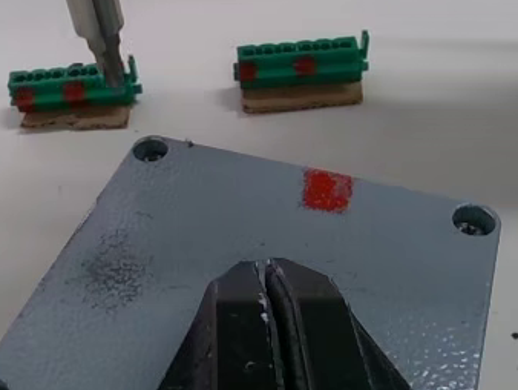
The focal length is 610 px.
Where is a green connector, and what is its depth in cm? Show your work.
Position in the image: (331, 59)
Edges: (235, 71), (365, 56)
Size in the image = √((365 - 235)² + (71 - 56)²) = 131 px
True size ≈ 4.7 cm
Distance from the camera = focal length · true size / size in the image = 610 · 4.7 / 131 = 21.9 cm
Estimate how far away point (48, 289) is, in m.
0.111
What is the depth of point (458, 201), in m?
0.115
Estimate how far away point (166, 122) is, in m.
0.227
